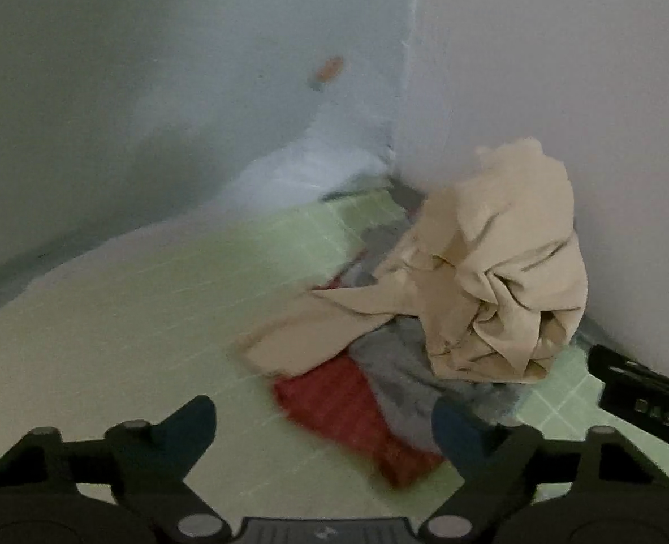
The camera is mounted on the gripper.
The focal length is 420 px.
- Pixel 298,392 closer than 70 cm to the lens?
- Yes
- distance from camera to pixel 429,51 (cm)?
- 46.8 cm
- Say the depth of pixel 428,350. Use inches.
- 13.1 in
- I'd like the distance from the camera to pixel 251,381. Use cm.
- 34.1 cm
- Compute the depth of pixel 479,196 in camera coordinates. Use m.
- 0.323 m
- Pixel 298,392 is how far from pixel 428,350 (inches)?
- 4.3 in
